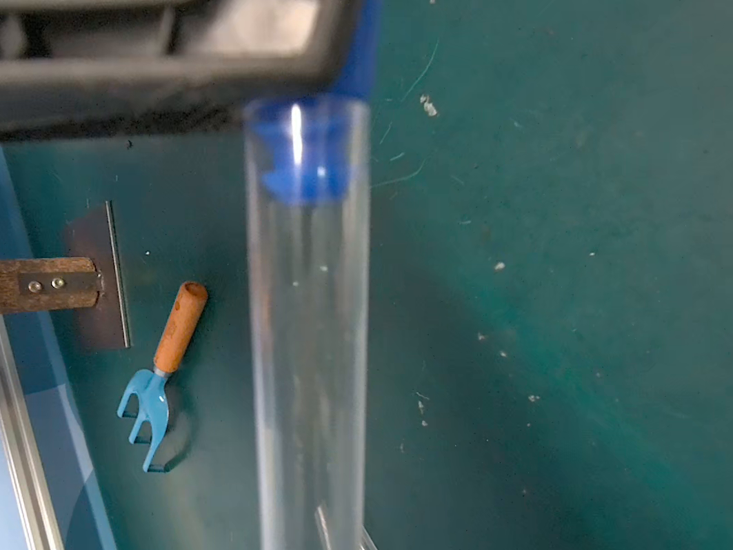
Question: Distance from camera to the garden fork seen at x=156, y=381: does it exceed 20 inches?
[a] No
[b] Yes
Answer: a

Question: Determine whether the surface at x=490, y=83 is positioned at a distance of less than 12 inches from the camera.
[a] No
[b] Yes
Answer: b

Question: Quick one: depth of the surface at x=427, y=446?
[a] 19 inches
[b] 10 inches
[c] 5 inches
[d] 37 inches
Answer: b

